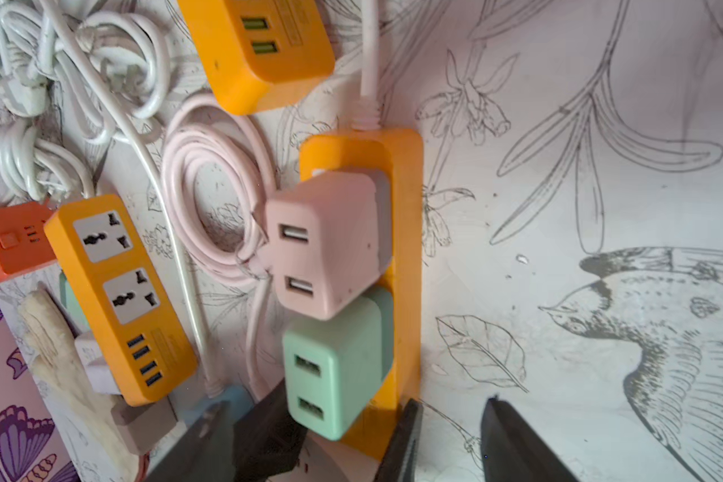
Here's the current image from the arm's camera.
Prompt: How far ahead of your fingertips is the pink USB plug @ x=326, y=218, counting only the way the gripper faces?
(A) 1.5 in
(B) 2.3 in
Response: (A) 1.5 in

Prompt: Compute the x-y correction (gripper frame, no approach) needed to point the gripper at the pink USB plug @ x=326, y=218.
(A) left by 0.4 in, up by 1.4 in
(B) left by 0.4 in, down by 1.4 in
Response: (A) left by 0.4 in, up by 1.4 in

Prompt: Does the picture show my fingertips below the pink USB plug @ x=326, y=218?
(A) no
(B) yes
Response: (B) yes

